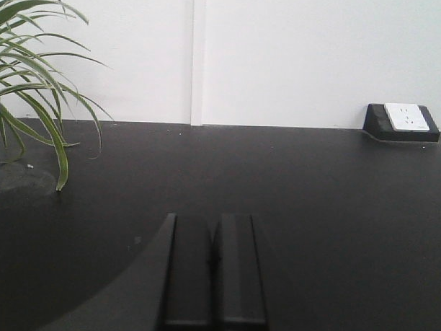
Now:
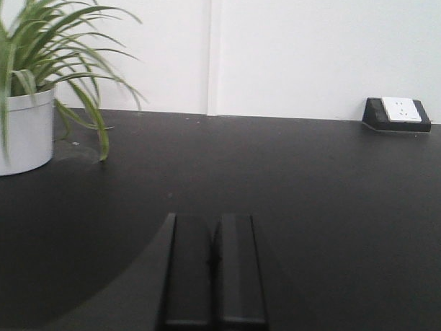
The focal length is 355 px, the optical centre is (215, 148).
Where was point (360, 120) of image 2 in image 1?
[361, 128]
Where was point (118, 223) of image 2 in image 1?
[63, 288]
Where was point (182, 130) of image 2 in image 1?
[161, 144]
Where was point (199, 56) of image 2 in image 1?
[180, 59]
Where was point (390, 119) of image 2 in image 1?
[395, 128]
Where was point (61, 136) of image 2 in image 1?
[15, 156]
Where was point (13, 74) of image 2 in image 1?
out of view
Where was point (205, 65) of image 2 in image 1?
[187, 69]
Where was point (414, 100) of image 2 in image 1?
[420, 106]
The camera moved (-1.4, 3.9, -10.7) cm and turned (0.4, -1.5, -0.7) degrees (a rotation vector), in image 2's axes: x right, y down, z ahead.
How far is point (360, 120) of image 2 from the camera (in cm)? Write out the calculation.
Match in image 1: (361, 128)
Lens distortion: small
Without the rotation = (361, 128) rotated by (-0.4, 1.5, 0.7) degrees = (372, 132)
Shift in x = 372 - 360 = 12 px
Pixels from centre = 372 - 215 = 157 px
Depth = (focal length * move right - pixels from centre * move ahead) / shift = (355 * (-1.4) - 157 * (-10.7)) / 12 = (-497 - (-1679.9)) / 12 = 1182.9 / 12 = 98.6 cm
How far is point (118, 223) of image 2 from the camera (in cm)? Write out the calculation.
Match in image 1: (63, 288)
Lens distortion: small
Without the rotation = (63, 288) rotated by (-0.4, 1.5, 0.7) degrees = (72, 288)
Shift in y = 288 - 223 = 65 px
Pixels from centre = 288 - 148 = 140 px
Depth = (focal length * move down - pixels from centre * move ahead) / shift = (355 * 3.9 - 140 * (-10.7)) / 65 = (1384.5 - (-1498)) / 65 = 2882.5 / 65 = 44.3 cm
